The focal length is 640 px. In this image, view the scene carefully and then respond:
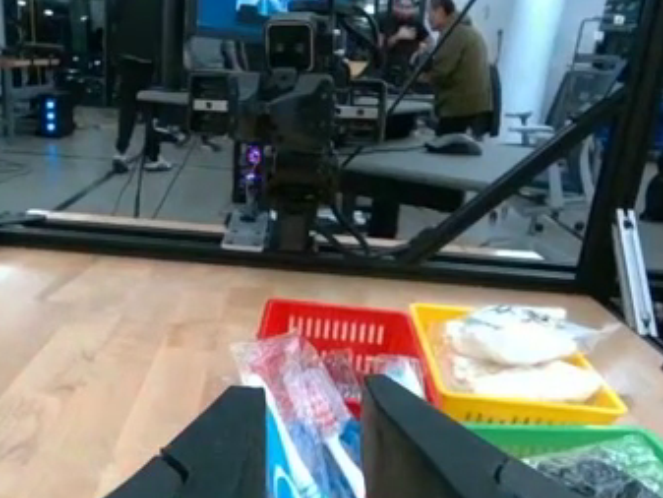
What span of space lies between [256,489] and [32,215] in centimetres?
85.4

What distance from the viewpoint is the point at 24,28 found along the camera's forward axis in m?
4.746

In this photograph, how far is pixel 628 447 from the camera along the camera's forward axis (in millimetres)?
360

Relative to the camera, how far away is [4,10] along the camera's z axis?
4637 millimetres

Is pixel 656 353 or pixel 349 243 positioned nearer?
pixel 656 353

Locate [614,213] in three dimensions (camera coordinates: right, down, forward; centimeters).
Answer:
(31.3, -3.8, 75.9)

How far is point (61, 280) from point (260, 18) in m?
0.883

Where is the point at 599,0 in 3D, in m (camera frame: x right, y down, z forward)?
(1.672, -1.563, 4.358)

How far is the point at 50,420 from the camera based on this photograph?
41.1 cm

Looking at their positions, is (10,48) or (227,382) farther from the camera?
(10,48)

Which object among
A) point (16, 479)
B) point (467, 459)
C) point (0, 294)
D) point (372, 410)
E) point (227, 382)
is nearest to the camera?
point (467, 459)

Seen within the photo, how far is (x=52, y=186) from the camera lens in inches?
142.10

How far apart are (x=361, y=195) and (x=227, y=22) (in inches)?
17.56

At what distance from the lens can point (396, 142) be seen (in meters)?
1.399

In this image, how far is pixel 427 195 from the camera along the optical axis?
43.62 inches

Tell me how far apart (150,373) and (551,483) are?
1.508ft

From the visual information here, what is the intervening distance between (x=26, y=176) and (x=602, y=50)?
12.270ft

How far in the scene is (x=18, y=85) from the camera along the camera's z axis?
4.756 metres

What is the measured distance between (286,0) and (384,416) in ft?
4.779

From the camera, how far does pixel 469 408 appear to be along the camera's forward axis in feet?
1.291

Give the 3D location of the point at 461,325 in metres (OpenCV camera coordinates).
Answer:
(0.096, 0.058, 0.492)

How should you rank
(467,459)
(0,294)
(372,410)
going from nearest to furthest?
(467,459) → (372,410) → (0,294)

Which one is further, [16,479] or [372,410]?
[16,479]
